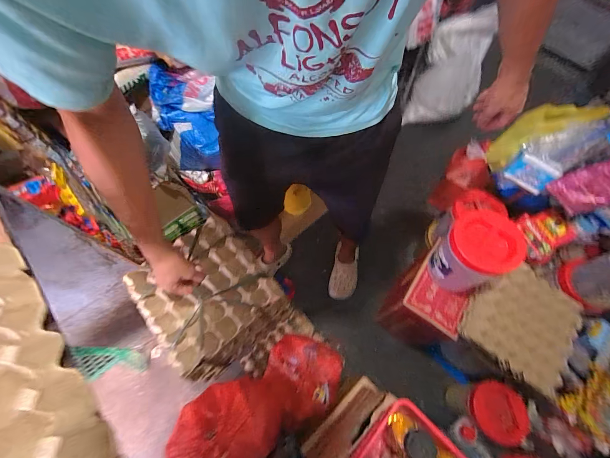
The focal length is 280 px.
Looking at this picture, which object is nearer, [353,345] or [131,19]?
[131,19]

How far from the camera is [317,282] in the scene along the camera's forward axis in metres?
1.254

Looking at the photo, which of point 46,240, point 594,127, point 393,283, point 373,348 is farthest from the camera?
point 393,283

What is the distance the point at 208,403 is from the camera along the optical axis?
747 millimetres

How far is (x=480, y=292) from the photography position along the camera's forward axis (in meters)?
0.785

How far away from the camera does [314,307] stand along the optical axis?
1.200 metres

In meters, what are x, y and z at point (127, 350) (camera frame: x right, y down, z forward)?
(-0.703, 0.482, 1.090)

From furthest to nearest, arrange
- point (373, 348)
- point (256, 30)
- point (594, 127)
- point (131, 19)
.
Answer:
point (373, 348) → point (594, 127) → point (256, 30) → point (131, 19)

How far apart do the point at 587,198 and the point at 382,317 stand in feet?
2.508

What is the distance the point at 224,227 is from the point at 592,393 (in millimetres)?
1093

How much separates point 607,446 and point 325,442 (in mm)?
739

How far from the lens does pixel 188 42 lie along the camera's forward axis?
0.849ft

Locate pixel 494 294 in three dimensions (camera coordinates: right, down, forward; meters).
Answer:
(0.540, 0.187, 0.784)

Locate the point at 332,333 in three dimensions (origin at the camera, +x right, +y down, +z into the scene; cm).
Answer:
(11.3, 42.6, 112.0)

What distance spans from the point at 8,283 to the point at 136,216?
6.99 inches

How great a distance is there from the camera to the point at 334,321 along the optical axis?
1.160 m

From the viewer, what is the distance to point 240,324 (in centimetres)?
60.7

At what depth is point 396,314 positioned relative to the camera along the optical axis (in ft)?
3.818

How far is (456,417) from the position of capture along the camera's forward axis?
907 millimetres

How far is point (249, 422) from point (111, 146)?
0.707 meters

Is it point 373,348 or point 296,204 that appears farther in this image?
point 296,204

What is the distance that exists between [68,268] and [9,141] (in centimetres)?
29.5
